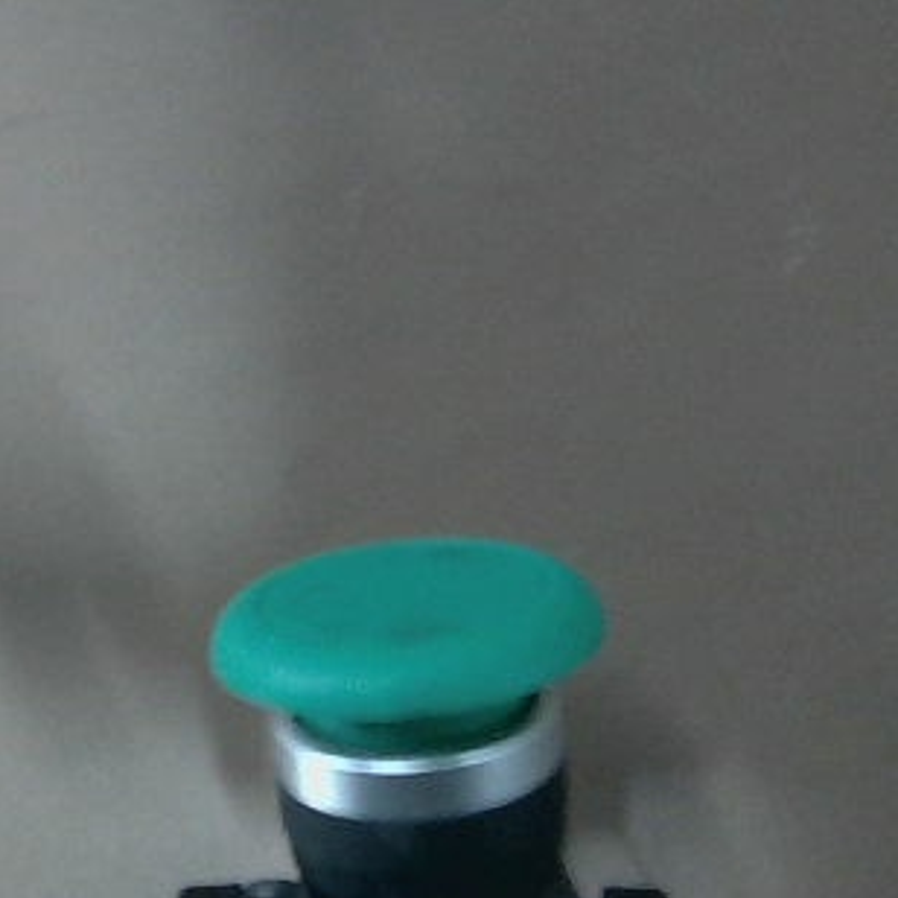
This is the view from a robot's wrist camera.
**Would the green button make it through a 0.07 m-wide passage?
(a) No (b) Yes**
(b) Yes

